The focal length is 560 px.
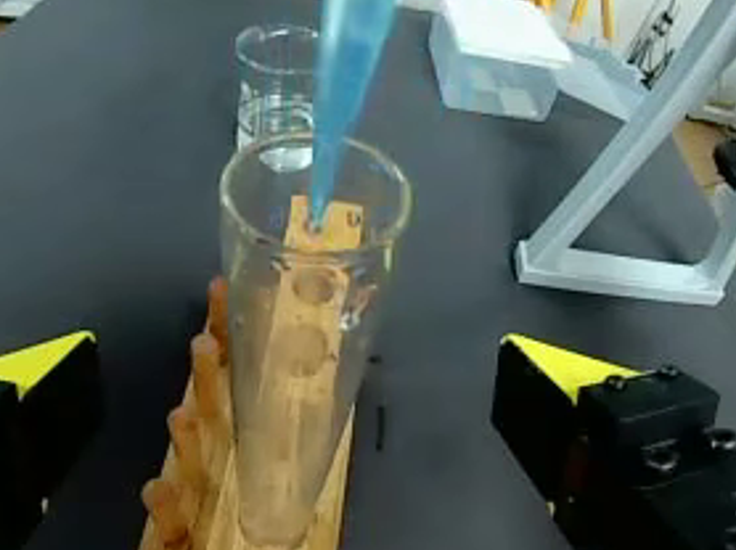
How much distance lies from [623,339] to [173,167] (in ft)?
1.028

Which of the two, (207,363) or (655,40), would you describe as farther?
(655,40)

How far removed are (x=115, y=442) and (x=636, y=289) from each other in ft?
1.036

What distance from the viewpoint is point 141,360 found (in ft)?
0.860

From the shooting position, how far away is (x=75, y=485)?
213mm

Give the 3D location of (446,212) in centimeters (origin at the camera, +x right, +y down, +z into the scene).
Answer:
(5.3, -4.1, 37.3)

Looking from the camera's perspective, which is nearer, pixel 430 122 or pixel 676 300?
pixel 676 300

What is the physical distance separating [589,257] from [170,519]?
283 mm

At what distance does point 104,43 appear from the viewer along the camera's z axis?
1.453ft

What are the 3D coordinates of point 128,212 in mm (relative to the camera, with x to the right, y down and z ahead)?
(-147, -35, 322)

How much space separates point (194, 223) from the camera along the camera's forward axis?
328mm

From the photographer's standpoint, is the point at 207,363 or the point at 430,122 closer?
the point at 207,363

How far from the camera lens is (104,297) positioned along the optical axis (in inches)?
10.98

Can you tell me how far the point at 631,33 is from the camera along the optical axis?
2182mm

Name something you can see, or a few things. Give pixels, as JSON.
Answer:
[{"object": "test tube", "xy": [297, 353]}]

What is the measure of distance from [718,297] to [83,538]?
405 mm

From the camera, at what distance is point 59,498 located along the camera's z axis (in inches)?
8.14

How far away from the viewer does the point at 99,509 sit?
209 mm
